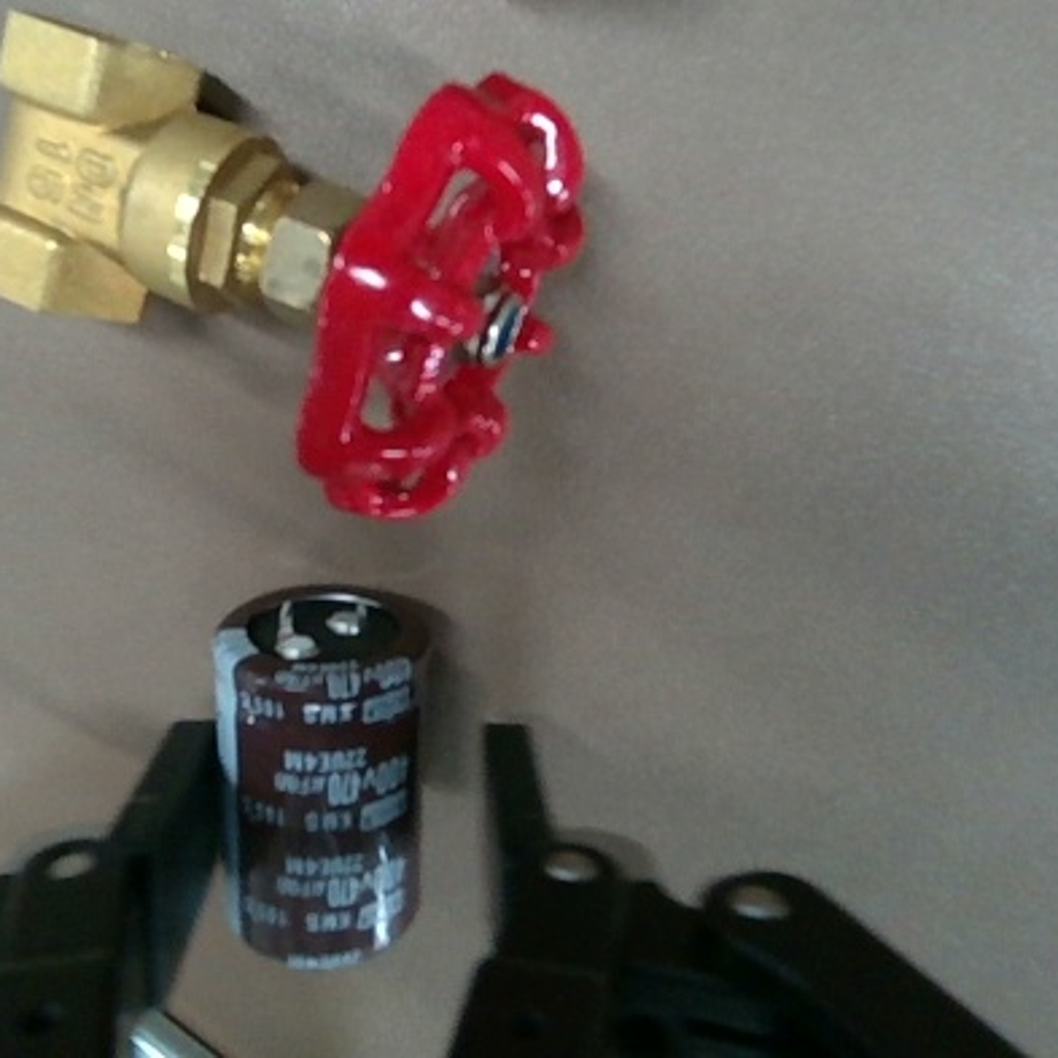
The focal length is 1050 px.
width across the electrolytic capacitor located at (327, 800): 27 mm.
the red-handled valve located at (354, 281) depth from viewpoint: 98 mm.
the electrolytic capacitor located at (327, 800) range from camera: 137 mm.
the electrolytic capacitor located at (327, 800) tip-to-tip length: 52 mm.
